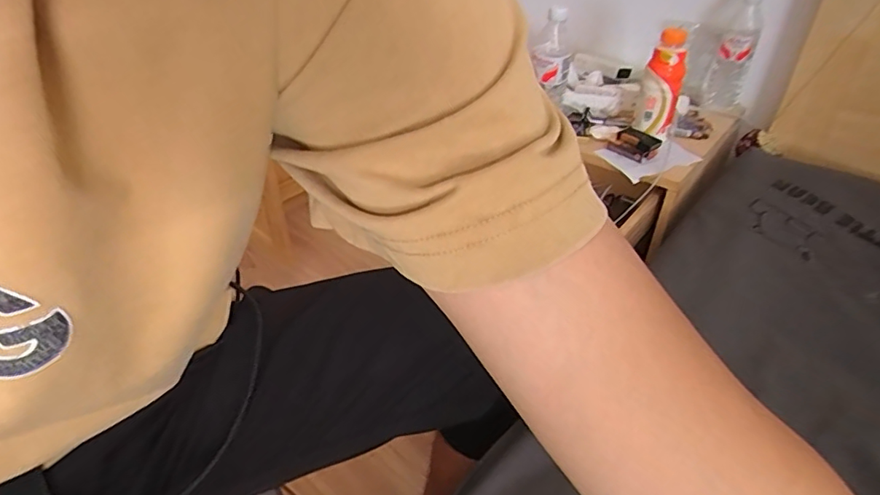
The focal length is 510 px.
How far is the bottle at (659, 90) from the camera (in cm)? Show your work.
Opposite edges: (676, 27), (650, 135)
Actual size ≈ 19.4 cm
Size in pixels = sqrt((676 - 650)^2 + (135 - 27)^2) = 111 px
Distance = focal length * actual size / size in pixels = 510 * 19.4 / 111 = 89.1 cm
